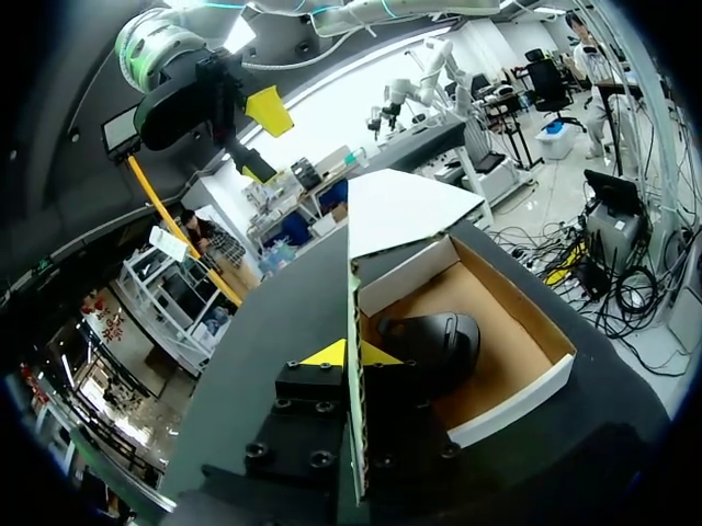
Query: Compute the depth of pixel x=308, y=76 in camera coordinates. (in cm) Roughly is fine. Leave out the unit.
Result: 349
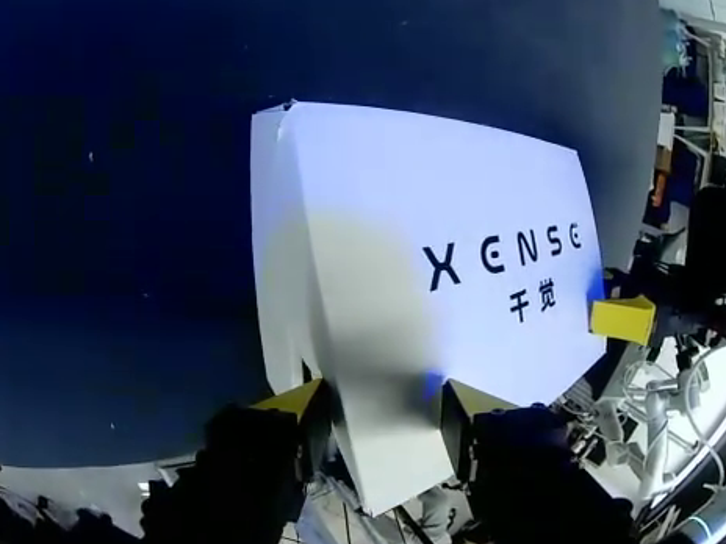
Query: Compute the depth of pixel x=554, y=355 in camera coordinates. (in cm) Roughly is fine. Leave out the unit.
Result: 15
